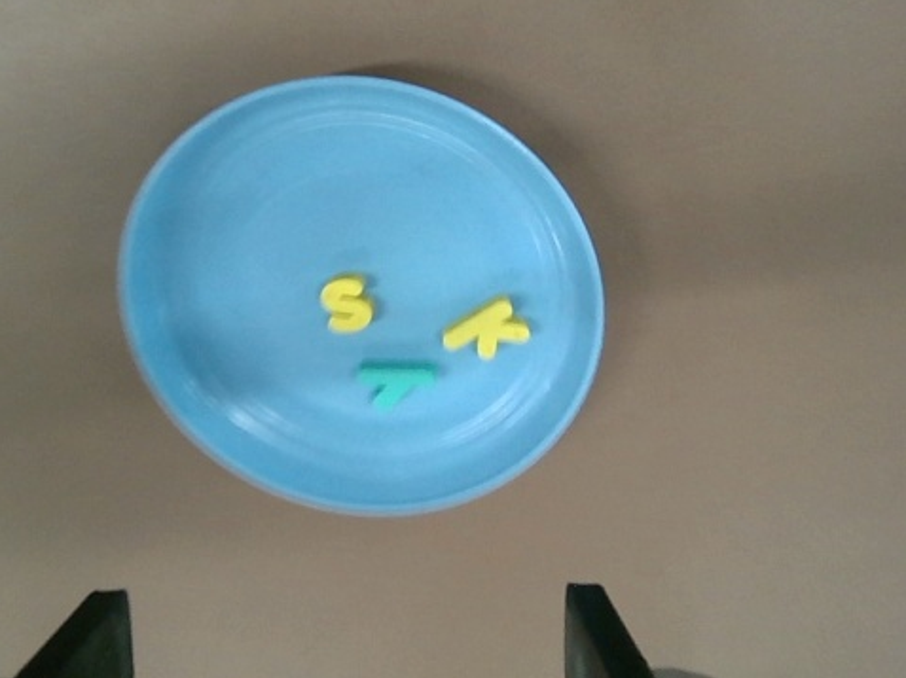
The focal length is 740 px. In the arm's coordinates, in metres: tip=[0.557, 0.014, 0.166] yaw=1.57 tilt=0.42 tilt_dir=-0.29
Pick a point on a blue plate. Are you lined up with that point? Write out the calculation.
Blue plate: pixel (241, 220)
Where the gripper would land: (420, 286)
Offset right in the picture ≈ -0.073 m
Offset up in the picture ≈ 0.028 m
Picture right, in the arm's axes = (cos(yaw), sin(yaw)) = (cos(1.57), sin(1.57)) = (0.001, 1.000)
Picture up, in the arm's axes = (-sin(yaw), cos(yaw)) = (-1.000, 0.001)
Move = offset right · picture right + offset up · picture up = -0.073 · (0.001, 1.000) + 0.028 · (-1.000, 0.001) = (-0.028, -0.073) m
New position = tip + move = (0.557, 0.014) + (-0.028, -0.073) = (0.529, -0.059) m
Distance to move = √((-0.028)² + (-0.073)²) = 0.078 m
Lined up (within 0.02 m)? 0.078 ≥ 0.02, so no
